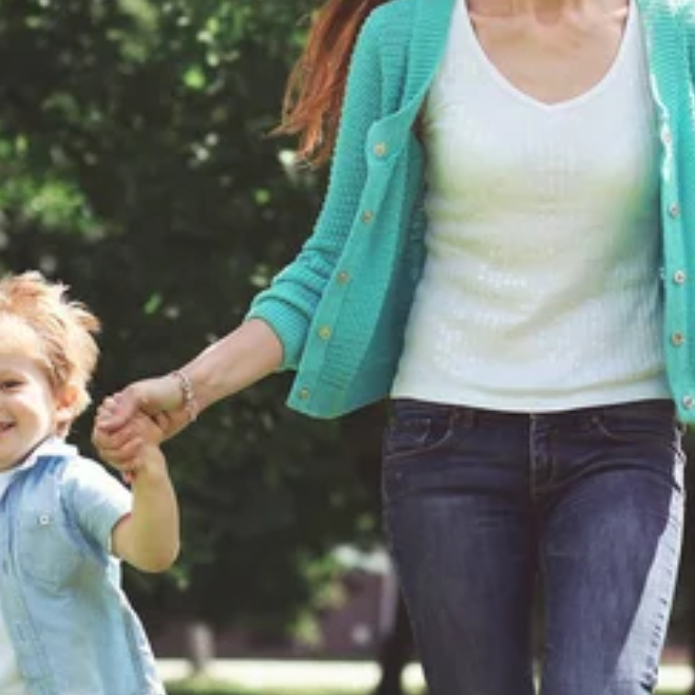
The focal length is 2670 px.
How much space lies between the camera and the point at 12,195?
13938mm

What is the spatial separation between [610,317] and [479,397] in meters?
0.28

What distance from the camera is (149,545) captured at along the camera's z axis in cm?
497

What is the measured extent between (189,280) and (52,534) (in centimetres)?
626

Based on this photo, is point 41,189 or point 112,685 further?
point 41,189

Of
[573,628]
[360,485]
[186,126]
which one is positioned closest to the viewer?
[573,628]

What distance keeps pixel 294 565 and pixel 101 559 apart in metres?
28.6

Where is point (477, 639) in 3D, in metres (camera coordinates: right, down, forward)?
(0.23, 0.52, 4.76)

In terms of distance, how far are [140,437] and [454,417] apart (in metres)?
0.57

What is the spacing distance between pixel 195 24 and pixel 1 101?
181 cm

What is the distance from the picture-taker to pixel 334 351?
16.3 feet

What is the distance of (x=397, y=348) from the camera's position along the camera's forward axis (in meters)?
5.05

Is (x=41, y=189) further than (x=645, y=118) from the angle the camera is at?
Yes

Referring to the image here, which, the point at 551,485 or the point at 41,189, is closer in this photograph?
the point at 551,485

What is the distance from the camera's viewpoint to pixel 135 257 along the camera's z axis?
1164 centimetres

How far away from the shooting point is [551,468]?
4758mm

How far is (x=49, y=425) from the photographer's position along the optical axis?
5460 millimetres

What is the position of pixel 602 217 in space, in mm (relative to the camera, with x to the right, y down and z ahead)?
(459, -233, 4801)

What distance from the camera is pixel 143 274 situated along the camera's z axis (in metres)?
11.6

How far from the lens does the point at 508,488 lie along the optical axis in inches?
188

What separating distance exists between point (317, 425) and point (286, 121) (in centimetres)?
730

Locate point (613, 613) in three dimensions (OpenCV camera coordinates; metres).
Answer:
(0.47, 0.47, 4.66)

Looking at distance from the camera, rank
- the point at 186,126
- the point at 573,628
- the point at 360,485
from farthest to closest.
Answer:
1. the point at 360,485
2. the point at 186,126
3. the point at 573,628
